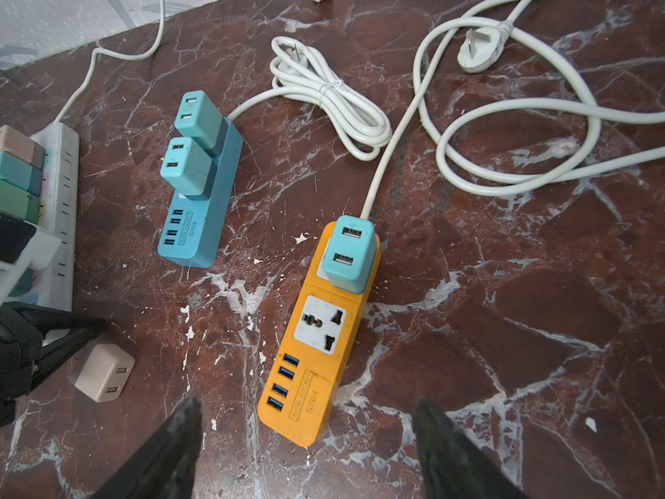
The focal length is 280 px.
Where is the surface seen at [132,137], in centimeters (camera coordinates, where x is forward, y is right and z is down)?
(38.0, -29.0, -15.1)

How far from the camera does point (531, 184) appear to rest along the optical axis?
0.241 metres

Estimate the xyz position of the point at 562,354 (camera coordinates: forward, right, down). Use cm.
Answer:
(21.6, 16.1, 6.9)

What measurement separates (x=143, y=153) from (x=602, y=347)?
508mm

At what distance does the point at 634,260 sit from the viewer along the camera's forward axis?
228mm

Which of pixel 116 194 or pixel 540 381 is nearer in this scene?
pixel 540 381

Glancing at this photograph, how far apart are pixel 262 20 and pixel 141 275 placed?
1.218 ft

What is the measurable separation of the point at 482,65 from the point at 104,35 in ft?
2.217

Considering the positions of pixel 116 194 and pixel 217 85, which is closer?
pixel 116 194

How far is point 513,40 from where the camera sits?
1.008 feet

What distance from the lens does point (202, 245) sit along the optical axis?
270 mm

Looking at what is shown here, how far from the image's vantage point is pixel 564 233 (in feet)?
0.794

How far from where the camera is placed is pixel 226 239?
29.6 cm

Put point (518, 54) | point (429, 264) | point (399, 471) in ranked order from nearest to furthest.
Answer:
point (399, 471)
point (429, 264)
point (518, 54)

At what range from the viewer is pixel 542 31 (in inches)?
11.97

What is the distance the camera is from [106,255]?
1.056 feet

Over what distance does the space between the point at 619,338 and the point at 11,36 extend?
3.311 feet

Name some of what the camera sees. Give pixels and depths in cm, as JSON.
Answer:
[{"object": "white power strip", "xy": [65, 181], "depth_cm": 35.0}]
